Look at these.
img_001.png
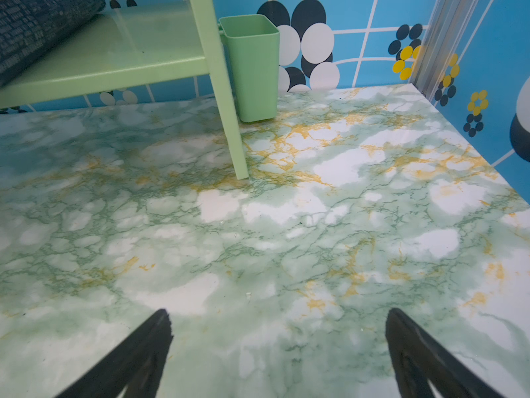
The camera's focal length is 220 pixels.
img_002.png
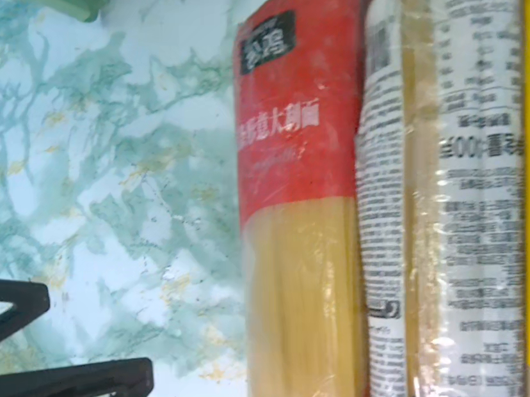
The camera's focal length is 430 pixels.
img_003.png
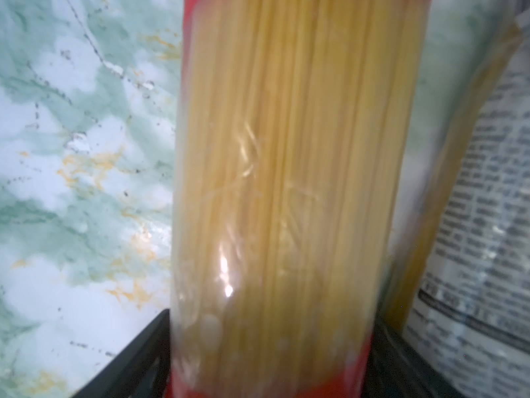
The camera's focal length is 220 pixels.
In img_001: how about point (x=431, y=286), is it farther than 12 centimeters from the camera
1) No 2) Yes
2
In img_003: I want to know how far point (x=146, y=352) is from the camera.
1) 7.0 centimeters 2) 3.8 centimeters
1
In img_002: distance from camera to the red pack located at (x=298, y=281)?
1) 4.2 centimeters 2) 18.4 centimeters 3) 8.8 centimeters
2
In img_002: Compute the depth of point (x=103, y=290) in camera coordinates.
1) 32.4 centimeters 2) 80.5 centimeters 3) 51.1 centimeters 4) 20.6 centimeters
1
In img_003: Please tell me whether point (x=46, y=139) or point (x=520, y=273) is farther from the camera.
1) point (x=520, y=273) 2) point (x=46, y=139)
2
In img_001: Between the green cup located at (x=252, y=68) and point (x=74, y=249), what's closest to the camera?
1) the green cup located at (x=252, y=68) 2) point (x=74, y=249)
2
